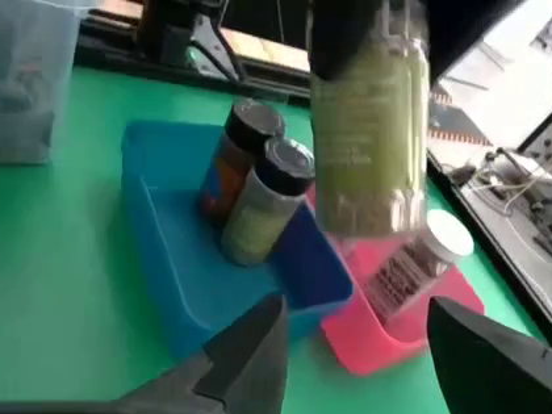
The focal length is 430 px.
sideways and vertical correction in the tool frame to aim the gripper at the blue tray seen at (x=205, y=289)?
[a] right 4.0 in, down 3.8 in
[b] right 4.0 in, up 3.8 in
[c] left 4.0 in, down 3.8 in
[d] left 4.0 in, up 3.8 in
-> c
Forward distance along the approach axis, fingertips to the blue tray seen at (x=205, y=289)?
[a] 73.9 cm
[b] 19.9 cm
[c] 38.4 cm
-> b
